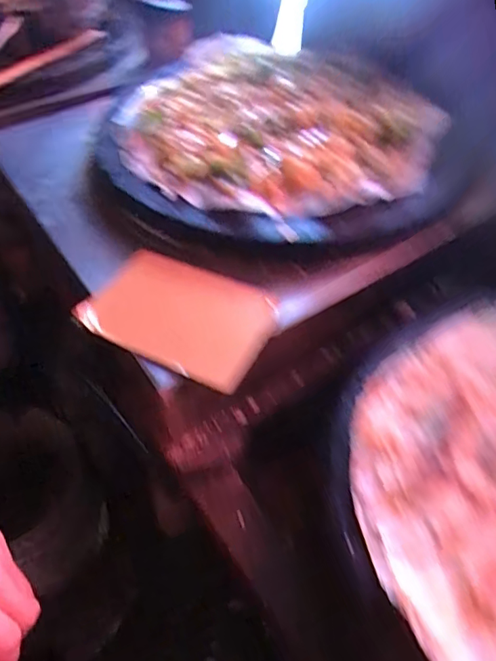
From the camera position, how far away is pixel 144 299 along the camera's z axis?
422mm

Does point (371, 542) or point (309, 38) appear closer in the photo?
point (371, 542)

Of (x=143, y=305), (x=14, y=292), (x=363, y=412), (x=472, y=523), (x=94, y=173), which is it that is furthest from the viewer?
(x=14, y=292)

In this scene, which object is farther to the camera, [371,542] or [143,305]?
[143,305]

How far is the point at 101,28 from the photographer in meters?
0.844

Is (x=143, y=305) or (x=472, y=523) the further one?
(x=143, y=305)

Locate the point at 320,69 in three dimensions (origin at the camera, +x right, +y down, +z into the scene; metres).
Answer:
(0.093, -0.336, 0.659)

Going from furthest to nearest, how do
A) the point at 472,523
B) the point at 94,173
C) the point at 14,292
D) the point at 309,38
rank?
the point at 14,292, the point at 309,38, the point at 94,173, the point at 472,523

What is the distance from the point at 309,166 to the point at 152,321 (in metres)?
0.218

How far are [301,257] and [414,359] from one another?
13.0cm

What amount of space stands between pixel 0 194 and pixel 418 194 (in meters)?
0.532

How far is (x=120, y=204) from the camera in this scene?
473 mm

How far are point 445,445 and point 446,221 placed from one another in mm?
236

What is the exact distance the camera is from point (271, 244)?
0.441m

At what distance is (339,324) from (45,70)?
1.941ft

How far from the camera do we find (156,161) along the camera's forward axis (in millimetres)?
520

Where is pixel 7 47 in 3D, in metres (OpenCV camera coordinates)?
(-0.390, -0.459, 0.830)

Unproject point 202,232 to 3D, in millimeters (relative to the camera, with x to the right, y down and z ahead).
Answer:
(-40, -85, 446)

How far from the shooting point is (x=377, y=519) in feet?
1.051

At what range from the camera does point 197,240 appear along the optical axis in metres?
0.448

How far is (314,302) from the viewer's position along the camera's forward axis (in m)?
0.416

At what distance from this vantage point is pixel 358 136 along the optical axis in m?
0.522

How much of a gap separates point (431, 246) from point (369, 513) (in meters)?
0.260
